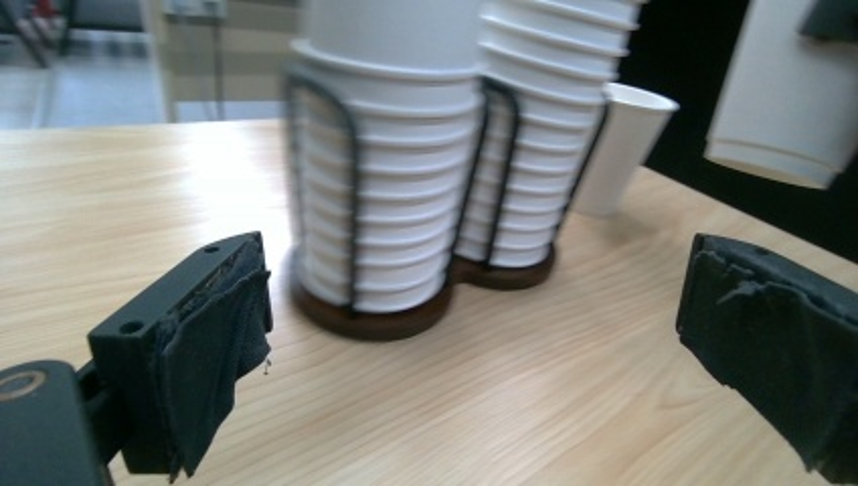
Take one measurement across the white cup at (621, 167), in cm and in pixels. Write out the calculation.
Real span: about 12.2 cm
Opposite edges: (607, 216), (644, 92)
Span in pixels = sqrt((644 - 607)^2 + (216 - 92)^2) = 129 px
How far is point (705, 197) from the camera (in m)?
0.51
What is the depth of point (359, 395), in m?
0.21
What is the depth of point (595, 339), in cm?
26.9
